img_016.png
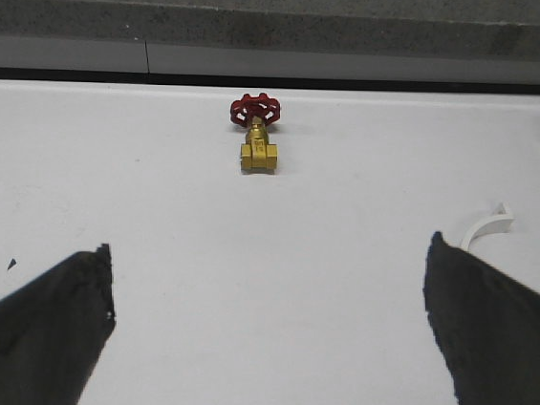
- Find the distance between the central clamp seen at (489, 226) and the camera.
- 16.5 inches
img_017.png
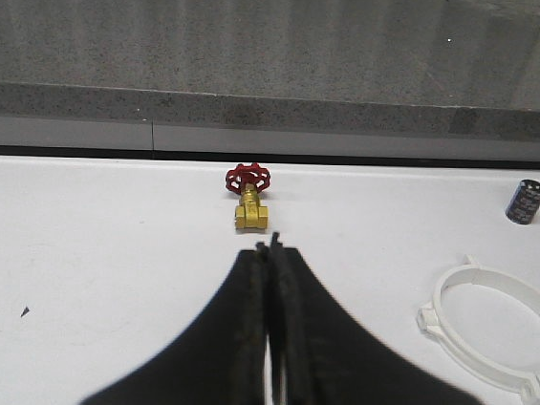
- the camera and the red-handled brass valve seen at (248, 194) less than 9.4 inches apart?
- no
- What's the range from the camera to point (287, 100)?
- 21.7 inches
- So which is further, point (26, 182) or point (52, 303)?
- point (26, 182)
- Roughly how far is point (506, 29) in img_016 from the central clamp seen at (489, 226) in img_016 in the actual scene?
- 8.8 inches
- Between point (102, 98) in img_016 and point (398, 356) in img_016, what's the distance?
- 14.9 inches
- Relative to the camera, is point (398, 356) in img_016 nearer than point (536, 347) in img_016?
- no
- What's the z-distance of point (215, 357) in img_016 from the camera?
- 13.2 inches
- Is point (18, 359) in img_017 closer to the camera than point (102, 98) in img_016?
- yes
